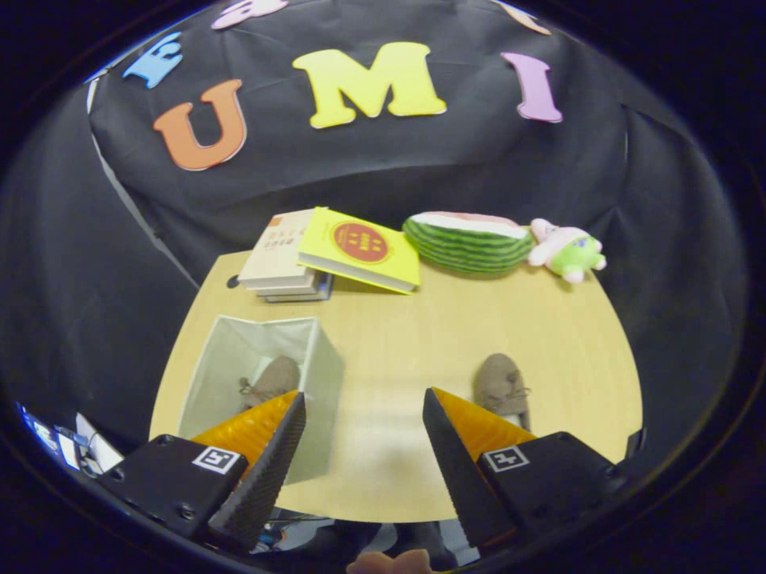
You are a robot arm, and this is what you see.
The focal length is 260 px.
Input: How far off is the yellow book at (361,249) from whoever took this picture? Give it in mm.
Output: About 545 mm.
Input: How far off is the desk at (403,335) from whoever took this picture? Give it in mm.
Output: About 498 mm.
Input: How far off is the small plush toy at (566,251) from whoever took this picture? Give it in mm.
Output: About 448 mm.
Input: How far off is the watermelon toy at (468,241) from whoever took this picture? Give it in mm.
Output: About 478 mm.
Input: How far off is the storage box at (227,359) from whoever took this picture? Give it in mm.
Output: About 393 mm.
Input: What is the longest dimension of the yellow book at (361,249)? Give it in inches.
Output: About 10.4 in.
